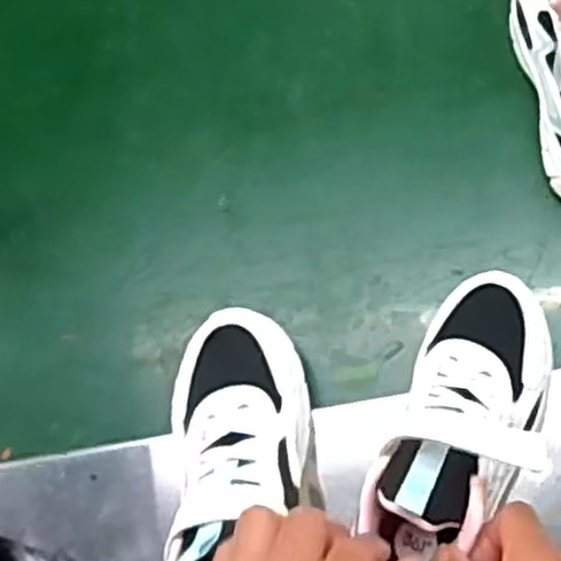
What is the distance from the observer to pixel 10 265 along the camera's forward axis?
0.680 meters

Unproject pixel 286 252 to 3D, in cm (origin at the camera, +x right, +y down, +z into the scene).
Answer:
(0.6, -2.3, 65.3)

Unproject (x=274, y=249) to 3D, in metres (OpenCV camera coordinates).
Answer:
(-0.003, -0.026, 0.655)

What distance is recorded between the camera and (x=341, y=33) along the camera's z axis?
693 millimetres

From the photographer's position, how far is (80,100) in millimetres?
723

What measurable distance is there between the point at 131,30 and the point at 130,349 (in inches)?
11.16

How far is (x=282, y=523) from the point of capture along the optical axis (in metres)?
0.438

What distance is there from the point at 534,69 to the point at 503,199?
10.6 cm

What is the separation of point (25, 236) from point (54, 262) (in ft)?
0.112

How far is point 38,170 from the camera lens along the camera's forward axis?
70.8 cm

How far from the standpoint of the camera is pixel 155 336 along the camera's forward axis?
658 mm

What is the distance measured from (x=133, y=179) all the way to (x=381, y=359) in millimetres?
250

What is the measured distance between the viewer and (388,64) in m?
0.676

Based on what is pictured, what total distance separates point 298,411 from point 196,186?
0.217 m

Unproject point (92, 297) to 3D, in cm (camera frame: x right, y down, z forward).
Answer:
(-14.1, 1.0, 66.8)

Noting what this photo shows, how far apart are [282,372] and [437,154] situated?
21.5 centimetres

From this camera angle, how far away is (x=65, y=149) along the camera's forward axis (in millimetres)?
708

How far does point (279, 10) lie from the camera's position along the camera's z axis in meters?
0.706
